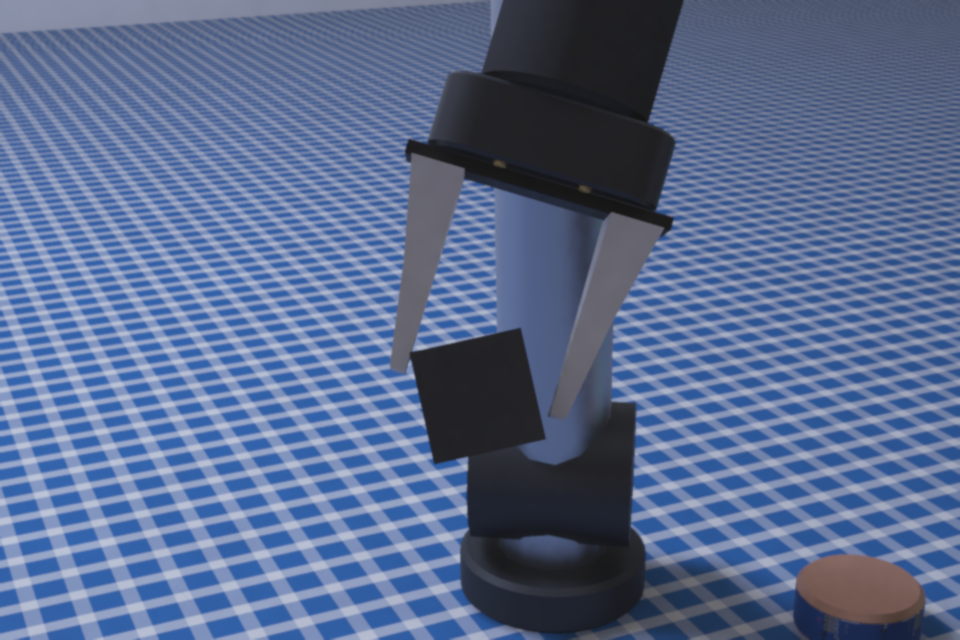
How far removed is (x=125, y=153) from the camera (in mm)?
2226

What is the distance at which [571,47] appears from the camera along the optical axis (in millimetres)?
528

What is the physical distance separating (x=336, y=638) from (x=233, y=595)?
0.313 ft

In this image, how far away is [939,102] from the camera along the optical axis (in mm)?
2578

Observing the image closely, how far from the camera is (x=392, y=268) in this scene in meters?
1.691

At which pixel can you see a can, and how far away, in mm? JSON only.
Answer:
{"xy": [857, 600], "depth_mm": 934}

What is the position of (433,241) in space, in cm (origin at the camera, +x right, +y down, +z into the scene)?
(-1.8, -3.0, 54.7)

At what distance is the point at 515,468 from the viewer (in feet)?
3.082

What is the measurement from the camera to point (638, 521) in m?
1.107

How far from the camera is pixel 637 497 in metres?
1.145

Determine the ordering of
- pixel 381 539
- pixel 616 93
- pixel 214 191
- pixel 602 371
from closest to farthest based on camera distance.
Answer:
pixel 616 93
pixel 602 371
pixel 381 539
pixel 214 191

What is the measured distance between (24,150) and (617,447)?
62.25 inches

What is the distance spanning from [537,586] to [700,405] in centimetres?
41.2

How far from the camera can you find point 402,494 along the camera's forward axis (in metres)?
1.150

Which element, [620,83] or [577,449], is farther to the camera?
[577,449]

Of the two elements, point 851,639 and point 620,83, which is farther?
point 851,639

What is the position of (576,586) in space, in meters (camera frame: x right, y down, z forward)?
(0.065, 0.179, 0.951)

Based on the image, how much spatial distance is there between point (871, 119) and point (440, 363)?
206.7cm
